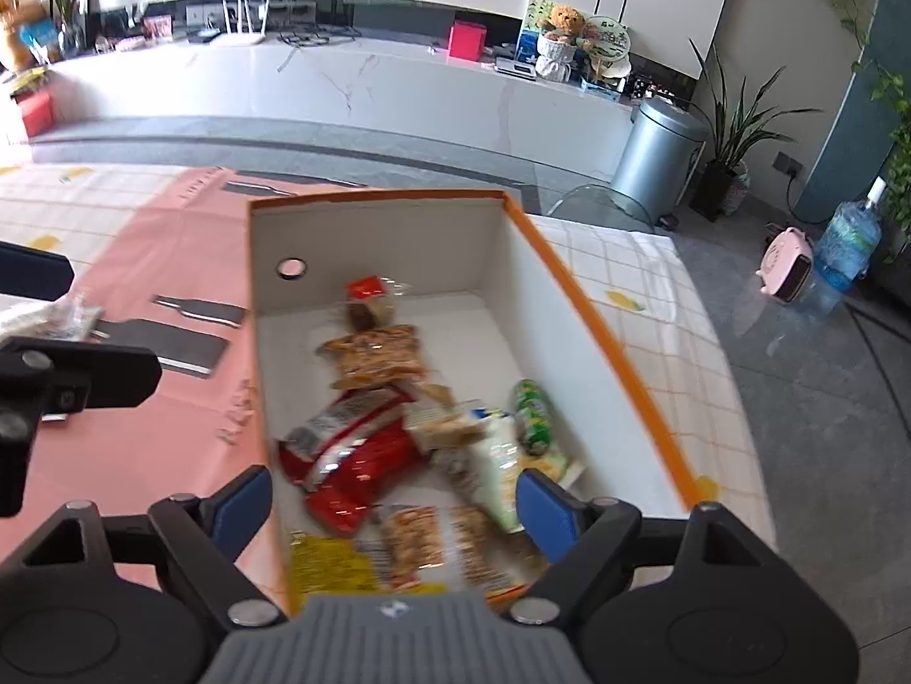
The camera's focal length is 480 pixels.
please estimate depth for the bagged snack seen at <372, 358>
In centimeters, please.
35.5

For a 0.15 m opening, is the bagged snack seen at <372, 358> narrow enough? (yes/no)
Yes.

